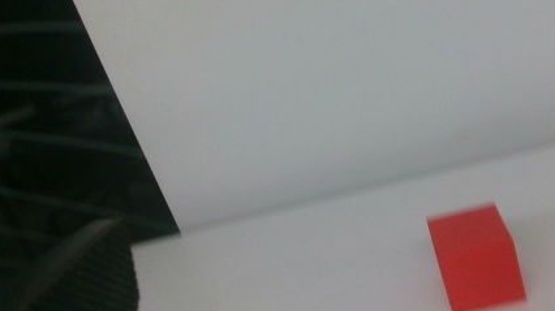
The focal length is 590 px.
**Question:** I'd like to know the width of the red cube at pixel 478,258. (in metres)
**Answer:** Approximately 0.049m.

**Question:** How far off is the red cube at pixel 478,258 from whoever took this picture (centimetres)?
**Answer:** Approximately 38.0cm.

